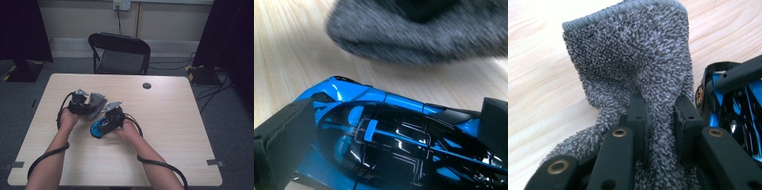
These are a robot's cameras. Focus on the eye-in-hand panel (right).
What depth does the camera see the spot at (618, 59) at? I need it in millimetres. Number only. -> 82
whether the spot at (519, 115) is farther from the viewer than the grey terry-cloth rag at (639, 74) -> yep
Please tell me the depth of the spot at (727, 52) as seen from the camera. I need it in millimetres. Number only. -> 211
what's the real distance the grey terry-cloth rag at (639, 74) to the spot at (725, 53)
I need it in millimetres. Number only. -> 176
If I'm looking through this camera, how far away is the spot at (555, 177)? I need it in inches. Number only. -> 2.0
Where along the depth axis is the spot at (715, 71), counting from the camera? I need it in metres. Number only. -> 0.154
